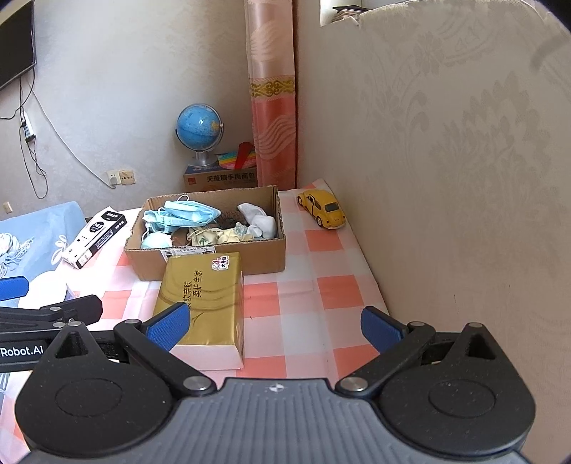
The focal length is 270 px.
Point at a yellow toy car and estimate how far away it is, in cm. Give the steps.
Location: (322, 205)
Endpoints: (313, 217), (334, 197)
Size in pixels = sqrt((334 - 313)^2 + (217 - 197)^2) = 29 px
Actual size: about 5.2 cm
Depth = focal length * actual size / size in pixels = 270 * 5.2 / 29 = 48.4 cm
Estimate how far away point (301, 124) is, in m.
0.807
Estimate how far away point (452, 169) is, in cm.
18.5
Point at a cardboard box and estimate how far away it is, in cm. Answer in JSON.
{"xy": [260, 256], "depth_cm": 35.3}
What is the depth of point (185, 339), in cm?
23.4
